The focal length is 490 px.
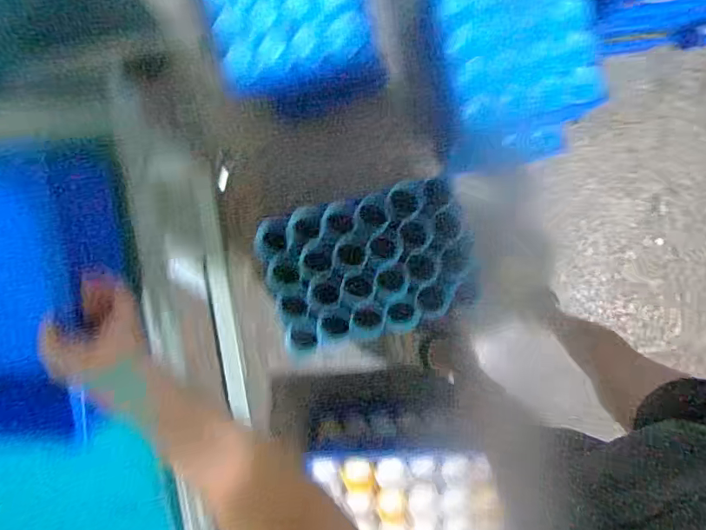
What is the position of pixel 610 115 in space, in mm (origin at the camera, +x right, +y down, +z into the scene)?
(635, -370, 1191)

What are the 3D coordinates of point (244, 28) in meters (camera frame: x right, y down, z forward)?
(-0.205, -0.449, 0.934)

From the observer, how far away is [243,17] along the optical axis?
3.075 ft

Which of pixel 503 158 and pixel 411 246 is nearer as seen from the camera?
pixel 411 246

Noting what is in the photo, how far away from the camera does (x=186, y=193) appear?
1.144m

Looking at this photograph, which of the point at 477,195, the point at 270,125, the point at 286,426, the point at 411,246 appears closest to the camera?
the point at 411,246

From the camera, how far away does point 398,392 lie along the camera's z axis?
1.251 meters

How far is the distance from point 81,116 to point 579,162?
111.0 centimetres

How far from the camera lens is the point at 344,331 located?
3.144ft

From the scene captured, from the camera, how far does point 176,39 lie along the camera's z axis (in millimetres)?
1077

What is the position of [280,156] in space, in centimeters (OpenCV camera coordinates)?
(-16.4, -24.5, 111.1)

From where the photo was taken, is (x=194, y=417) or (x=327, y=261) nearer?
(x=327, y=261)

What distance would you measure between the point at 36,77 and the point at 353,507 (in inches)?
38.83

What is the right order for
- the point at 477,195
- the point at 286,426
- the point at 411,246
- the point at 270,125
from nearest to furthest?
the point at 411,246
the point at 270,125
the point at 477,195
the point at 286,426

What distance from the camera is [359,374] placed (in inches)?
49.44

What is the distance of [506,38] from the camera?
3.310ft

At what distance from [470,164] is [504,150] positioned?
0.086 meters

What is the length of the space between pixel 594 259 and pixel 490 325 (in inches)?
13.73

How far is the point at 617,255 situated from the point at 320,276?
33.05 inches

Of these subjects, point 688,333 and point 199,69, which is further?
point 688,333

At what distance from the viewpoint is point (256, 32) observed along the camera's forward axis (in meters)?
0.931

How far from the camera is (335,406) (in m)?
1.241

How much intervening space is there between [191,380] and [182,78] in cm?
74.3
